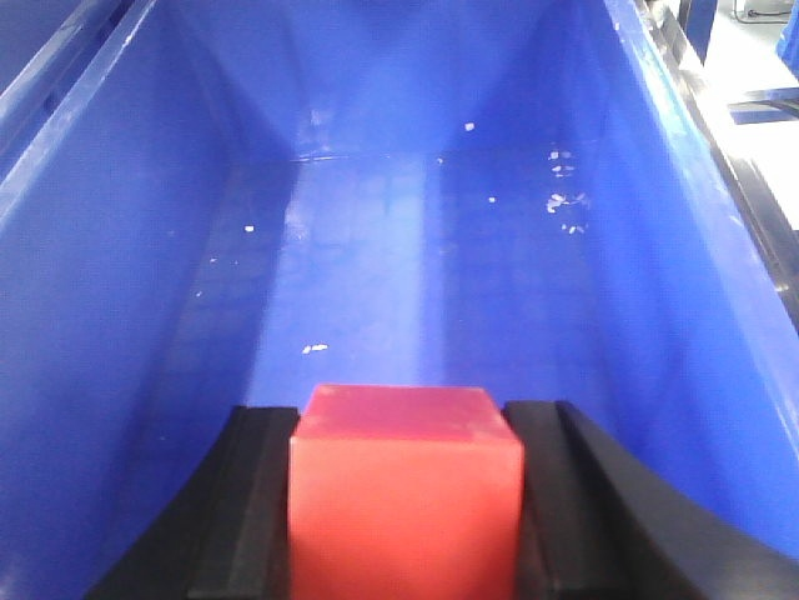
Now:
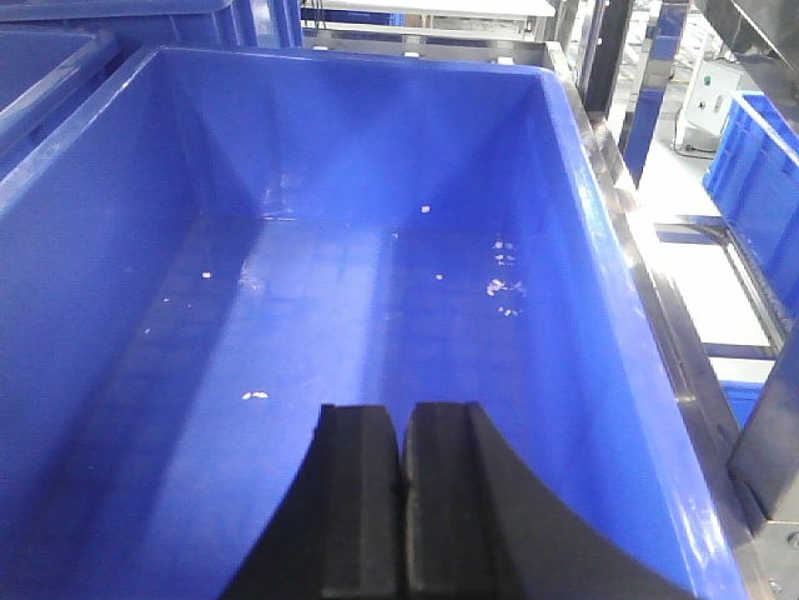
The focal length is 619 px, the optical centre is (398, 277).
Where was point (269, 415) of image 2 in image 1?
[332, 368]
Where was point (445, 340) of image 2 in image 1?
[506, 268]
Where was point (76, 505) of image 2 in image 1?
[155, 477]
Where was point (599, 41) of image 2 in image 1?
out of view
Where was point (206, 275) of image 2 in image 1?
[249, 229]
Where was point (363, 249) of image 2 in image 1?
[408, 180]
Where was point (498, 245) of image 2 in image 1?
[554, 156]
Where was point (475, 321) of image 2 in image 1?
[536, 244]
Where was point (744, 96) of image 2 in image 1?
out of view
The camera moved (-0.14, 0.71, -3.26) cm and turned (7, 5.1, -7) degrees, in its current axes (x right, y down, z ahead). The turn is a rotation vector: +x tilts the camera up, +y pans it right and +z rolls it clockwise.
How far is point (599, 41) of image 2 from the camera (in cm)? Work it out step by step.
Match in image 1: out of view, so can't triangulate
Depth ~ 82.7 cm
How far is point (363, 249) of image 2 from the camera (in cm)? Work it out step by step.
Match in image 1: (408, 180)
Lens distortion: small
Corrected for the turn = (408, 180) rotated by (-7, -5.1, 7) degrees = (360, 255)
Parallax in y = 255 - 249 = 6 px, too small to triangulate
Depth ~ 59.3 cm
